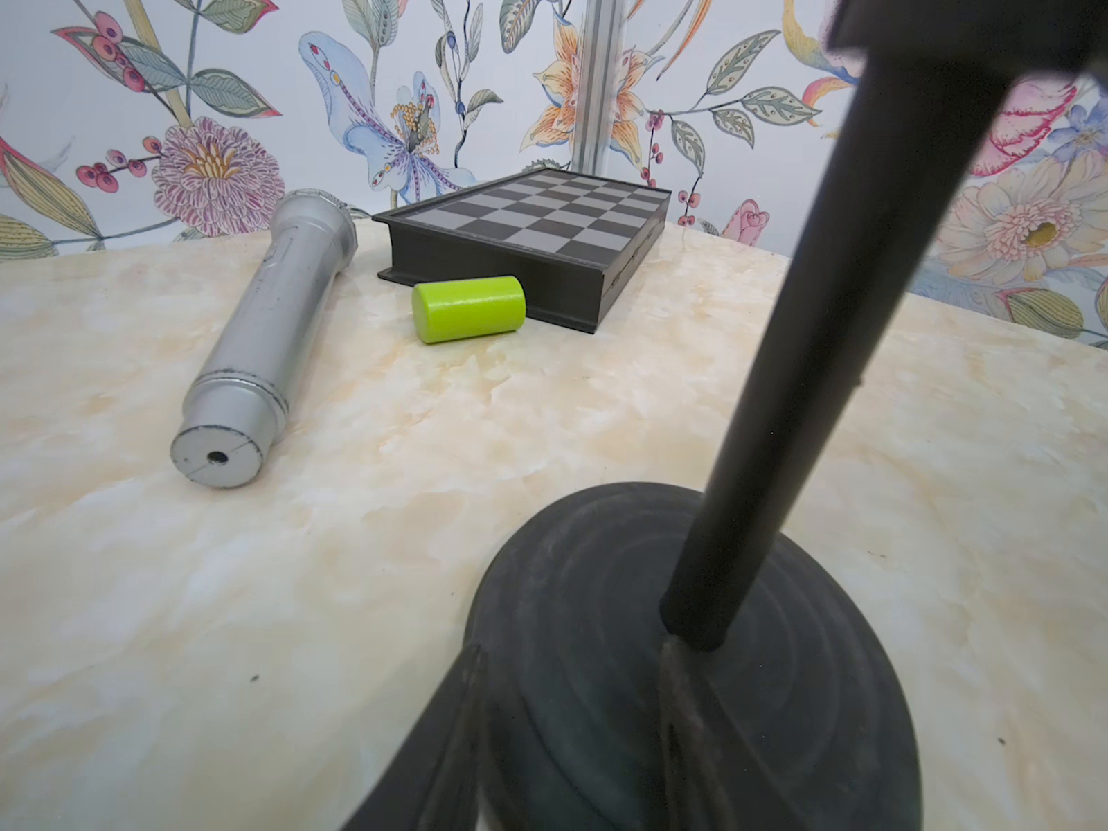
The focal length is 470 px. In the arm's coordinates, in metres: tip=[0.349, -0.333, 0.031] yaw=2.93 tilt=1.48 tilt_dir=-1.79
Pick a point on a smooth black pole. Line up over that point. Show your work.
Smooth black pole: pixel (925, 105)
Going straight down, the gripper lands at: (572, 686)
Offset right in the picture: about 0.026 m
Offset up in the picture: about 0.004 m
Picture right, in the arm's axes = (cos(yaw), sin(yaw)) = (cos(2.93), sin(2.93)) = (-0.978, 0.210)
Picture up, in the arm's axes = (-sin(yaw), cos(yaw)) = (-0.210, -0.978)
Move = offset right * picture right + offset up * picture up = 0.026 * (-0.978, 0.210) + 0.004 * (-0.210, -0.978) = (-0.026, 0.002) m
New position = tip + move = (0.349, -0.333) + (-0.026, 0.002) = (0.323, -0.331) m
Length of the move = sqrt((-0.026)^2 + 0.002^2) = 0.026 m
Lined up already (within 0.02 m)? 0.026 >= 0.02, so no
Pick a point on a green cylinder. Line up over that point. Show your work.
Green cylinder: pixel (454, 307)
Going straight down, the gripper lands at: (572, 686)
Offset right in the picture: about -0.064 m
Offset up in the picture: about 0.178 m
Picture right, in the arm's axes = (cos(yaw), sin(yaw)) = (cos(2.93), sin(2.93)) = (-0.978, 0.210)
Picture up, in the arm's axes = (-sin(yaw), cos(yaw)) = (-0.210, -0.978)
Move = offset right * picture right + offset up * picture up = -0.064 * (-0.978, 0.210) + 0.178 * (-0.210, -0.978) = (0.025, -0.188) m
New position = tip + move = (0.349, -0.333) + (0.025, -0.188) = (0.374, -0.521) m
Length of the move = sqrt(0.025^2 + (-0.188)^2) = 0.190 m
Lined up already (within 0.02 m)? 0.190 >= 0.02, so no
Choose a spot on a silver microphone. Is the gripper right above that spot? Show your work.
Silver microphone: pixel (242, 390)
Going straight down, the gripper lands at: (572, 686)
Offset right in the picture: about -0.115 m
Offset up in the picture: about 0.084 m
Picture right, in the arm's axes = (cos(yaw), sin(yaw)) = (cos(2.93), sin(2.93)) = (-0.978, 0.210)
Picture up, in the arm's axes = (-sin(yaw), cos(yaw)) = (-0.210, -0.978)
Move = offset right * picture right + offset up * picture up = -0.115 * (-0.978, 0.210) + 0.084 * (-0.210, -0.978) = (0.095, -0.106) m
New position = tip + move = (0.349, -0.333) + (0.095, -0.106) = (0.444, -0.439) m
Length of the move = sqrt(0.095^2 + (-0.106)^2) = 0.142 m
Lined up (within 0.02 m)? 0.142 >= 0.02, so no
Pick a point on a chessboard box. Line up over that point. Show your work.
Chessboard box: pixel (570, 287)
Going straight down, the gripper lands at: (572, 686)
Offset right in the picture: about -0.004 m
Offset up in the picture: about 0.223 m
Picture right, in the arm's axes = (cos(yaw), sin(yaw)) = (cos(2.93), sin(2.93)) = (-0.978, 0.210)
Picture up, in the arm's axes = (-sin(yaw), cos(yaw)) = (-0.210, -0.978)
Move = offset right * picture right + offset up * picture up = -0.004 * (-0.978, 0.210) + 0.223 * (-0.210, -0.978) = (-0.043, -0.219) m
New position = tip + move = (0.349, -0.333) + (-0.043, -0.219) = (0.306, -0.552) m
Length of the move = sqrt((-0.043)^2 + (-0.219)^2) = 0.223 m
Lined up already (within 0.02 m)? 0.223 >= 0.02, so no
